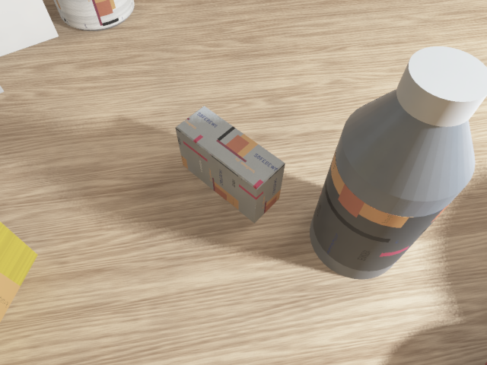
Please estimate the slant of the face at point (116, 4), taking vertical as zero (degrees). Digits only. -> 0
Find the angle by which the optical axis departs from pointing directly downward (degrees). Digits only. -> 33
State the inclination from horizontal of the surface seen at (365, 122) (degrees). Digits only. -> 59
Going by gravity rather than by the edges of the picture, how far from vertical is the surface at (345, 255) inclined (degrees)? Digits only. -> 0
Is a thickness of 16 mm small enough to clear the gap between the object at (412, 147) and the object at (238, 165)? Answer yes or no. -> yes
